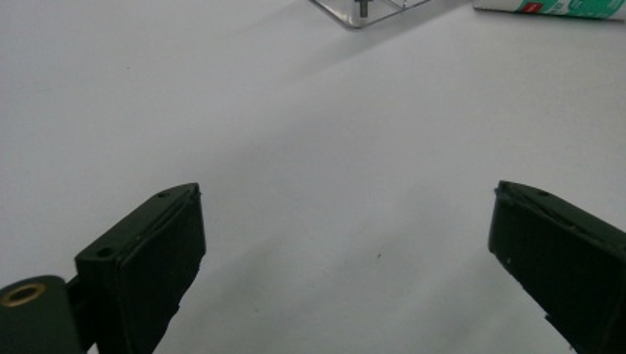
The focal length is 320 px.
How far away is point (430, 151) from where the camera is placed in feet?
0.497

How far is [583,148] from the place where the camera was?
5.96 inches

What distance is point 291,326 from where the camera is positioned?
11.0cm

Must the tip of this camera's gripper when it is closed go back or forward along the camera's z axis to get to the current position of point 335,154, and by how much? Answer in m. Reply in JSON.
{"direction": "forward", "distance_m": 0.038}

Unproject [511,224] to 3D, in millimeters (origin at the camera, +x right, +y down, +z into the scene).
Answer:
(52, 13, 84)

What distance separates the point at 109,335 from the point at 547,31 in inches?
10.52

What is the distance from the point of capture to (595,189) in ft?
0.454

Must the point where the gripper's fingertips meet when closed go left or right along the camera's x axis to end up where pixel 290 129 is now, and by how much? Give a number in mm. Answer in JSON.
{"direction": "left", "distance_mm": 21}

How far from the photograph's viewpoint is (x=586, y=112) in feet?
0.538

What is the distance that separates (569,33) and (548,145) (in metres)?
0.105

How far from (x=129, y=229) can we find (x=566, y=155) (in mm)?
179

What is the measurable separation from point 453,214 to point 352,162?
49 millimetres

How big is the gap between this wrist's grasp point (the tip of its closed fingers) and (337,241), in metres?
0.023

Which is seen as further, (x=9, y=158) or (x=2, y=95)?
(x=2, y=95)

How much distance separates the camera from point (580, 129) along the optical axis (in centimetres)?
15.8

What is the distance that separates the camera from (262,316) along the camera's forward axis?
0.368 ft

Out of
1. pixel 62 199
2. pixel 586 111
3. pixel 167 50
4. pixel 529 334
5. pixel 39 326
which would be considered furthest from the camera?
pixel 167 50

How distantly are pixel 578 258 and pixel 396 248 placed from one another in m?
0.065

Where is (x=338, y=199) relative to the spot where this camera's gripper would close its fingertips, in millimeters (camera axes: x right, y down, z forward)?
(1, 2, 24)

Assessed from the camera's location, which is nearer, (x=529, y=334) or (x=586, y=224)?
(x=586, y=224)

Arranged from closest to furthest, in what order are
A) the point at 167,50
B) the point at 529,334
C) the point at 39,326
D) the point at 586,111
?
the point at 39,326 < the point at 529,334 < the point at 586,111 < the point at 167,50

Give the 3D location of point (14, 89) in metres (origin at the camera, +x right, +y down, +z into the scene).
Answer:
(-0.169, -0.050, 0.180)

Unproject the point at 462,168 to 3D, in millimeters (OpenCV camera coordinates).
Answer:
(68, -4, 146)

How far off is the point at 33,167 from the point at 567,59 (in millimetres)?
293

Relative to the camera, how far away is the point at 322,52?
0.638ft

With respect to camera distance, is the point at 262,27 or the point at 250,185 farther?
the point at 262,27

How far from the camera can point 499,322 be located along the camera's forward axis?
0.110m
